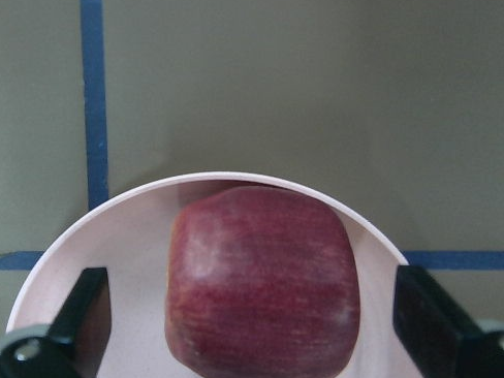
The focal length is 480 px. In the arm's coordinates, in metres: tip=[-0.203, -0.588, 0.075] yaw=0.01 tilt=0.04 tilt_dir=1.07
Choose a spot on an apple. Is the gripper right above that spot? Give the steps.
Apple: pixel (262, 285)
Where the gripper would land: (250, 281)
Error right in the image ≈ 0.003 m
Error up in the image ≈ 0.001 m
Image right, in the arm's axes = (cos(yaw), sin(yaw)) = (cos(0.01), sin(0.01)) = (1.000, 0.010)
Image up, in the arm's axes = (-sin(yaw), cos(yaw)) = (-0.010, 1.000)
Move = error right * image right + error up * image up = 0.003 * (1.000, 0.010) + 0.001 * (-0.010, 1.000) = (0.003, 0.001) m
Goal = tip + move = (-0.203, -0.588) + (0.003, 0.001) = (-0.200, -0.587) m
Distance to move = sqrt(0.003^2 + 0.001^2) = 0.003 m
Lined up (within 0.02 m)? 0.003 < 0.02, so yes
